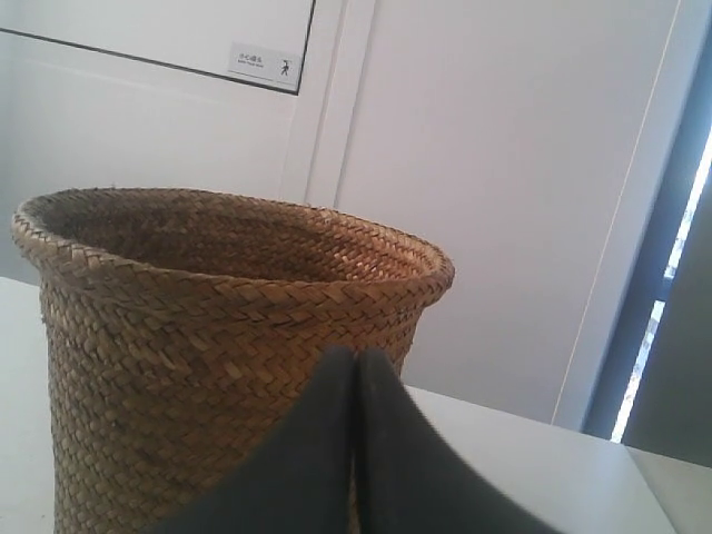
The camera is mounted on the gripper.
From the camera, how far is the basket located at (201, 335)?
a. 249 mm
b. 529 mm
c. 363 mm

a.

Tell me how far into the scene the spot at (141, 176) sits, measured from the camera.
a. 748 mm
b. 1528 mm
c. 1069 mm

c.

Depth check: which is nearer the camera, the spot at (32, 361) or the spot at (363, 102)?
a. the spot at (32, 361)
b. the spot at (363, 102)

a.

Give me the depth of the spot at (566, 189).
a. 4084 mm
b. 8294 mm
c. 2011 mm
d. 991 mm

d.

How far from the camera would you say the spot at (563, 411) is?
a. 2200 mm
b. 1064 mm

b.

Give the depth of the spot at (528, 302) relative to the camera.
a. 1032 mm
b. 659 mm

a.

